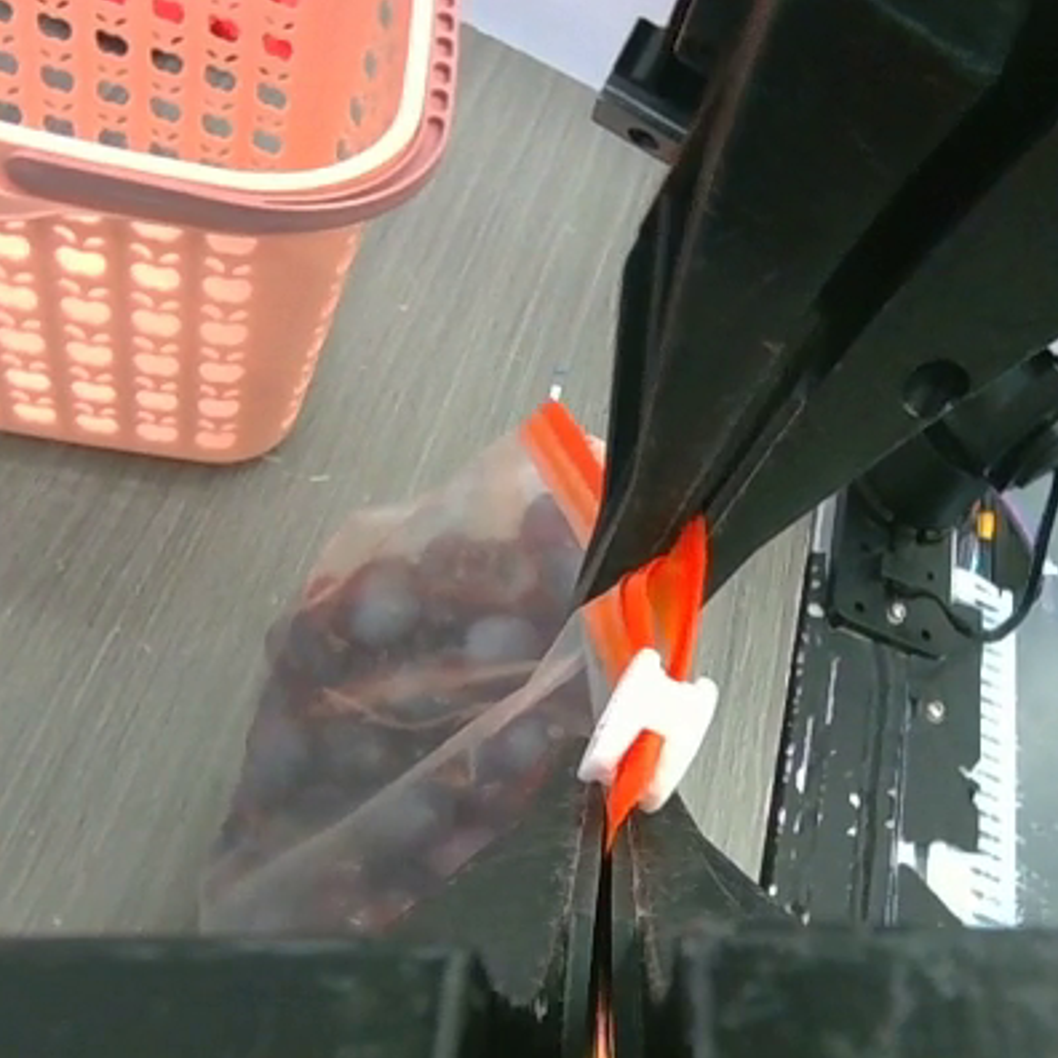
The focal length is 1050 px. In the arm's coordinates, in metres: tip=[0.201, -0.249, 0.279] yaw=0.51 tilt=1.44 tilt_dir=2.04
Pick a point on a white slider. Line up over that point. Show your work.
White slider: pixel (650, 703)
Spot straight below the gripper: (601, 762)
Offset right in the image ≈ -0.002 m
Offset up in the image ≈ -0.003 m
Image right, in the arm's axes = (cos(yaw), sin(yaw)) = (cos(0.51), sin(0.51)) = (0.873, 0.488)
Image up, in the arm's axes = (-sin(yaw), cos(yaw)) = (-0.488, 0.873)
Move = offset right * image right + offset up * image up = -0.002 * (0.873, 0.488) + (-0.003) * (-0.488, 0.873) = (0.000, -0.004) m
Goal = tip + move = (0.201, -0.249) + (0.000, -0.004) = (0.201, -0.253) m
Length of the move = sqrt(0.000^2 + (-0.004)^2) = 0.004 m
Lined up to begin with (within 0.02 m)? 0.004 < 0.02, so yes
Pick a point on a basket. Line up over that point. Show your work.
Basket: pixel (62, 217)
Spot straight below the gripper: (601, 762)
Offset right in the image ≈ -0.135 m
Offset up in the image ≈ 0.209 m
Image right, in the arm's axes = (cos(yaw), sin(yaw)) = (cos(0.51), sin(0.51)) = (0.873, 0.488)
Image up, in the arm's axes = (-sin(yaw), cos(yaw)) = (-0.488, 0.873)
Move = offset right * image right + offset up * image up = -0.135 * (0.873, 0.488) + 0.209 * (-0.488, 0.873) = (-0.220, 0.117) m
Goal = tip + move = (0.201, -0.249) + (-0.220, 0.117) = (-0.019, -0.132) m
Length of the move = sqrt((-0.220)^2 + 0.117^2) = 0.249 m
Lined up to begin with (within 0.02 m)? 0.249 >= 0.02, so no
